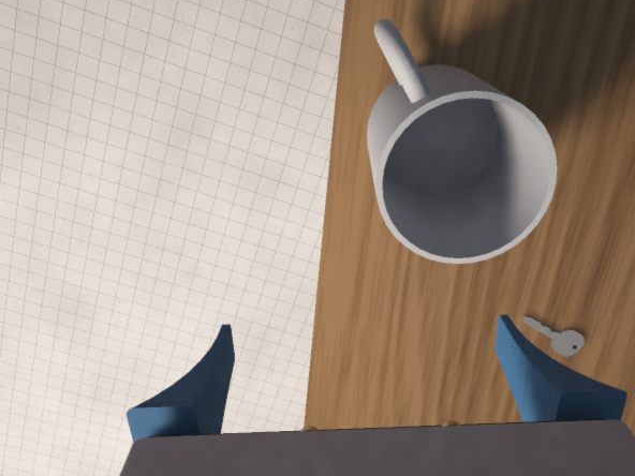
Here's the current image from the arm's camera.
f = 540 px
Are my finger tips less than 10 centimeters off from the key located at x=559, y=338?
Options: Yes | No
No
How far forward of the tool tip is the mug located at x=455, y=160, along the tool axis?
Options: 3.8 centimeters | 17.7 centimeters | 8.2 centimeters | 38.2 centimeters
17.7 centimeters
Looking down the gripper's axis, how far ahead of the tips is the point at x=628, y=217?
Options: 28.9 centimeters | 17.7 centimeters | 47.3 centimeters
17.7 centimeters
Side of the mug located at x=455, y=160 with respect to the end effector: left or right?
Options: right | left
right
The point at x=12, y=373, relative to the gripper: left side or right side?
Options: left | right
left
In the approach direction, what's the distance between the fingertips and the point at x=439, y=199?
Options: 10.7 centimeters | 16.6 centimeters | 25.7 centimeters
16.6 centimeters
